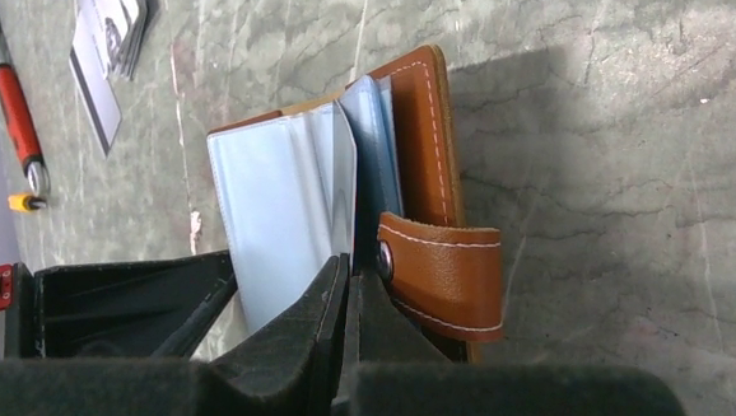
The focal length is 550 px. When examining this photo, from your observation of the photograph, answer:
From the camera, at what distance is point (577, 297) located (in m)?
0.135

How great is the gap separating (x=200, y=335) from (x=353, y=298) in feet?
0.455

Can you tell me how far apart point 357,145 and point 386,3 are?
0.158 ft

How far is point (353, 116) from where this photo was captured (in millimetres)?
149

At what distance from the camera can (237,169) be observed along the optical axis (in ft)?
0.715

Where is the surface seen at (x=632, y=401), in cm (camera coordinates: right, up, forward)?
(1.5, -1.1, 3.2)

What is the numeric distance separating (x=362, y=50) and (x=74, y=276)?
15.0 centimetres

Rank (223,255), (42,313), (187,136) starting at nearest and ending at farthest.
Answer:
(42,313) < (223,255) < (187,136)

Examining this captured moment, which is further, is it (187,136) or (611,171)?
(187,136)

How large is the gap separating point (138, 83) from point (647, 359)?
0.289m

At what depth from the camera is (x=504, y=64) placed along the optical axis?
0.138m

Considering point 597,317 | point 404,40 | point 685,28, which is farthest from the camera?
point 404,40

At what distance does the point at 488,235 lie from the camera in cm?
11.6

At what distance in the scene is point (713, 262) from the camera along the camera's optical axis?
0.365 feet

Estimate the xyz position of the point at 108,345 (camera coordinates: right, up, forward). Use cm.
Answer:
(-10.2, -5.4, 21.7)

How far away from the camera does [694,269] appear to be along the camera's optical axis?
0.114m

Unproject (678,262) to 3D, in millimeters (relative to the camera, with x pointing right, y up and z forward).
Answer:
(66, -12, 116)

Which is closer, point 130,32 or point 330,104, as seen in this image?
point 330,104

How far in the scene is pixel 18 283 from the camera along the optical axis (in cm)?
20.2

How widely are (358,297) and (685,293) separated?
7.0cm

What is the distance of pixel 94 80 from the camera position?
36.5cm

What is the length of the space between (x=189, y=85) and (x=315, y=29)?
10.2 centimetres

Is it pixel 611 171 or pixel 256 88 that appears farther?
pixel 256 88
